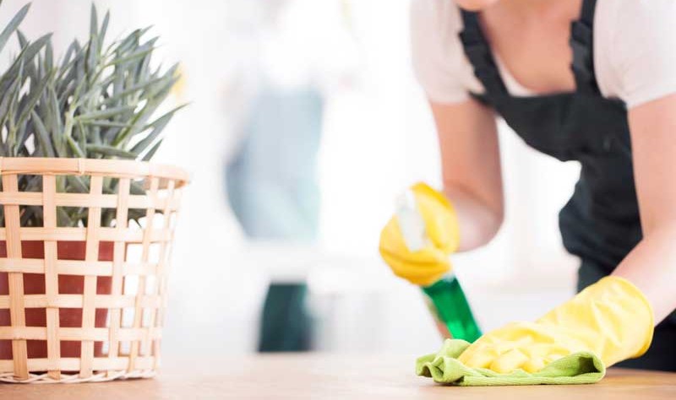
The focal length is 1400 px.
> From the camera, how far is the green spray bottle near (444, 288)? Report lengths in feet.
~6.5 ft
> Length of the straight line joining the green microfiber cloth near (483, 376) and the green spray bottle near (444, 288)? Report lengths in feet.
~1.3 ft
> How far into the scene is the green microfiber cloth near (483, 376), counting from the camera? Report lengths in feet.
~5.2 ft
